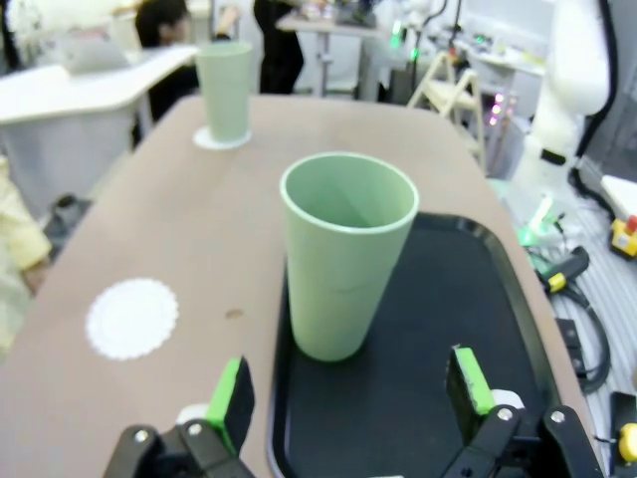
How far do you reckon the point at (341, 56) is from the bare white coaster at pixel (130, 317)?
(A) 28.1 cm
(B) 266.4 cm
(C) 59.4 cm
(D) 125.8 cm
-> (B)
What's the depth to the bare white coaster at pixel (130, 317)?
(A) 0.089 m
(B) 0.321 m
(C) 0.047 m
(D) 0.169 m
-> (B)
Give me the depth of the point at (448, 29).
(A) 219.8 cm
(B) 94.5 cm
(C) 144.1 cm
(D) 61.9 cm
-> (A)
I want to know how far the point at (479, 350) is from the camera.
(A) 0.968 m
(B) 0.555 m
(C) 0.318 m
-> (C)
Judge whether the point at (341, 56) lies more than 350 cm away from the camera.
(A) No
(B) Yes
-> (A)
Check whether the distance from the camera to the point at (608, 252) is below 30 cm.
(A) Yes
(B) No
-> (B)
